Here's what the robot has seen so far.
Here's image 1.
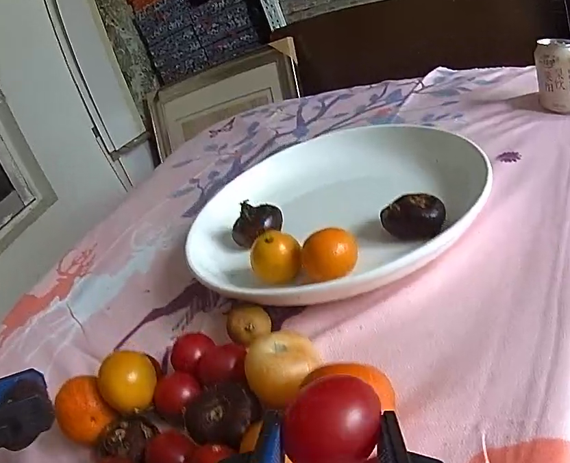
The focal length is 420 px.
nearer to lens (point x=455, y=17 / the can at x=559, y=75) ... The can at x=559, y=75.
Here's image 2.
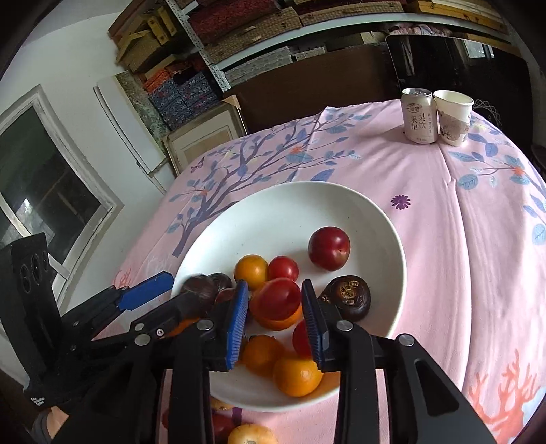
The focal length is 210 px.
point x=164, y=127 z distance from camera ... 1326 millimeters.
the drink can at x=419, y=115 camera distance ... 237 millimeters.
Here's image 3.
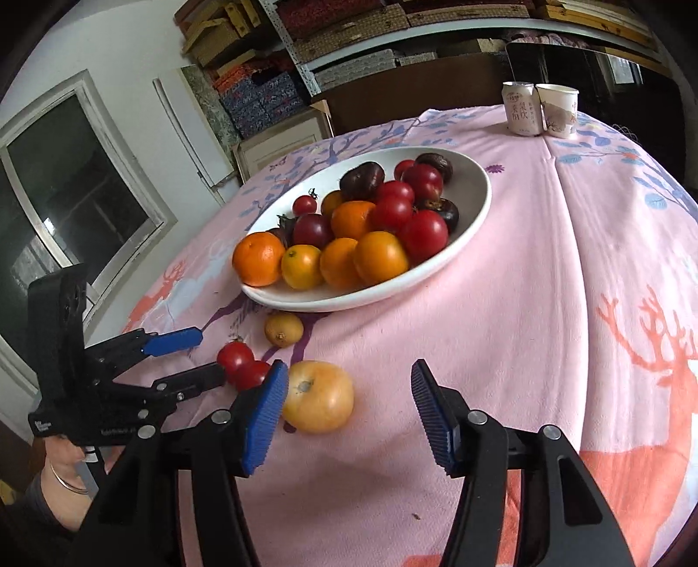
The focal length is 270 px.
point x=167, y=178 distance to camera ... 1073 millimeters.
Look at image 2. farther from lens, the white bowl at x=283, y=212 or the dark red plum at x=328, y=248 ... The white bowl.
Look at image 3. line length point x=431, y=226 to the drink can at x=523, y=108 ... 352 millimeters.
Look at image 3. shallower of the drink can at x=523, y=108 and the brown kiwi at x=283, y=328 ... The brown kiwi.
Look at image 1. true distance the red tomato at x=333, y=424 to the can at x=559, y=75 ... 502 millimeters.
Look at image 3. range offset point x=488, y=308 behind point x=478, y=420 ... 83 millimeters.
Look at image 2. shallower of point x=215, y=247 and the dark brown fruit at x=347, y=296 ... The dark brown fruit at x=347, y=296.
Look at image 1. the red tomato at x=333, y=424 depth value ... 100 millimeters.
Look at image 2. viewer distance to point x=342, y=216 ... 229 millimeters.
